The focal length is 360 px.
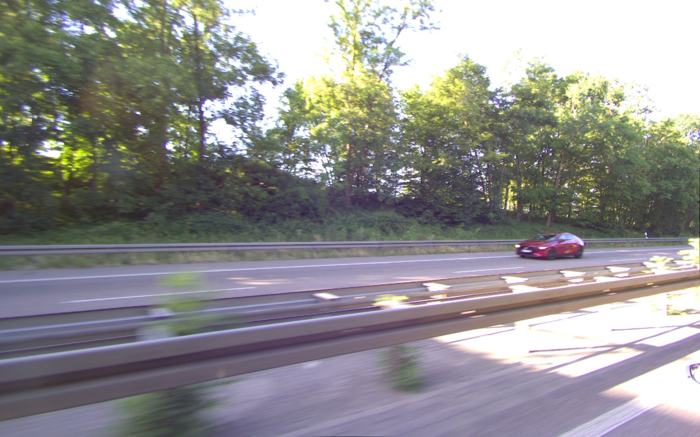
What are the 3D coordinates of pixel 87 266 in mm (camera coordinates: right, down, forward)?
(-9069, 1473, 12266)

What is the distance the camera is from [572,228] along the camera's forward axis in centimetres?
3634

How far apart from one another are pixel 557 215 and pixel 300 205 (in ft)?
100

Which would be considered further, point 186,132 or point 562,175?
point 562,175

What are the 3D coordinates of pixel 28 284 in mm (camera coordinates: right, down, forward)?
(-8259, 1549, 9145)

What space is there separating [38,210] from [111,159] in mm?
3815

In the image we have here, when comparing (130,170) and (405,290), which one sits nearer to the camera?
(405,290)

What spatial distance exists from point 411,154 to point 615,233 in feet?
93.6

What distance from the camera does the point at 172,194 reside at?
1842 cm

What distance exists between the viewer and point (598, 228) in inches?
1529

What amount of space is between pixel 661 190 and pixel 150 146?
156ft

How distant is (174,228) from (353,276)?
37.5ft

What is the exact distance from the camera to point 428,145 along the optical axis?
27.5 meters

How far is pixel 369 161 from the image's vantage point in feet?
84.0

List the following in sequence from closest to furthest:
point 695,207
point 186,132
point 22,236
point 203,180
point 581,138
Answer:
point 22,236, point 203,180, point 186,132, point 581,138, point 695,207

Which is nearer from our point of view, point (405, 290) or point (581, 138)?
point (405, 290)

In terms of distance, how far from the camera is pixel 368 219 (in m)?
23.9

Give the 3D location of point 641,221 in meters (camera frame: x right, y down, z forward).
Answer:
(34.07, -0.01, 42.34)

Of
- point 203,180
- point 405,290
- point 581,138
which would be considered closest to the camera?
point 405,290

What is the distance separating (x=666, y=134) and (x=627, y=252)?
26.1 meters

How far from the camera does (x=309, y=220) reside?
21519mm

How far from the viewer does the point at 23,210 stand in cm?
1546

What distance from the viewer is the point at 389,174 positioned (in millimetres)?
25628
